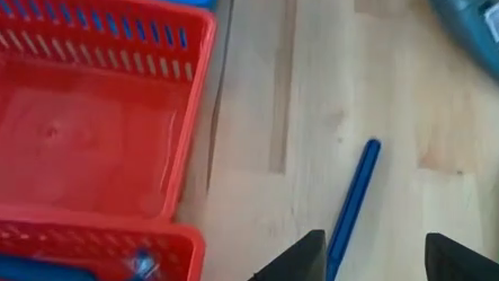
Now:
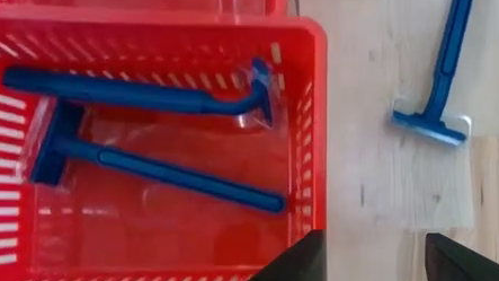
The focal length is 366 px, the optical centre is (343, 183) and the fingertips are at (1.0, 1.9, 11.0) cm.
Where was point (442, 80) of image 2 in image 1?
[331, 263]
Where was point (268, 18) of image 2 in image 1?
[150, 223]
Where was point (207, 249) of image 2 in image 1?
out of view
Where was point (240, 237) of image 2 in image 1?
out of view
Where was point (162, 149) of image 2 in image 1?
out of view
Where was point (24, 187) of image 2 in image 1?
out of view
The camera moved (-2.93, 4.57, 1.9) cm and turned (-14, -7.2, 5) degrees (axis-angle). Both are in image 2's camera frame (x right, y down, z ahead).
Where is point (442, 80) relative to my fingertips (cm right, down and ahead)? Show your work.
Same point in image 1: (331, 263)
Lens distortion: small
With the camera's turn undone = (331, 263) rotated by (14, 7.2, -5) degrees = (380, 171)
Disparity in y = 171 − 80 = 91 px
Pixels from centre = 171 − 183 = -12 px
Depth = (focal length × move down − pixels from centre × move ahead) / disparity = (366 × 4.57 − (-12) × 1.9) / 91 = (1672.62 − (-22.8)) / 91 = 1695.42 / 91 = 18.6 cm
Right of the camera = (x − centre x) × depth / focal length = (442 − 343) × 18.6 / 366 = 5.0 cm
Down from the camera = (y − centre y) × depth / focal length = (80 − 183) × 18.6 / 366 = -5.2 cm
Offset = (right, down, depth) − fingertips = (5.0, -5.2, 18.6) − (1.0, 1.9, 11.0) = (4.0, -7.1, 7.6) cm
Between the fingers? no
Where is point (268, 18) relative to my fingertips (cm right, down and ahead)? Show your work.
Same point in image 1: (150, 223)
Lens distortion: small
With the camera's turn undone = (150, 223) rotated by (14, 7.2, -5) degrees = (206, 147)
Disparity in y = 147 − 18 = 129 px
Pixels from centre = 147 − 183 = -36 px
Depth = (focal length × move down − pixels from centre × move ahead) / disparity = (366 × 4.57 − (-36) × 1.9) / 129 = (1672.62 − (-68.4)) / 129 = 1741.02 / 129 = 13.5 cm
Right of the camera = (x − centre x) × depth / focal length = (268 − 343) × 13.5 / 366 = -2.8 cm
Down from the camera = (y − centre y) × depth / focal length = (18 − 183) × 13.5 / 366 = -6.1 cm
Offset = (right, down, depth) − fingertips = (-2.8, -6.1, 13.5) − (1.0, 1.9, 11.0) = (-3.8, -8.0, 2.5) cm
Between the fingers? no
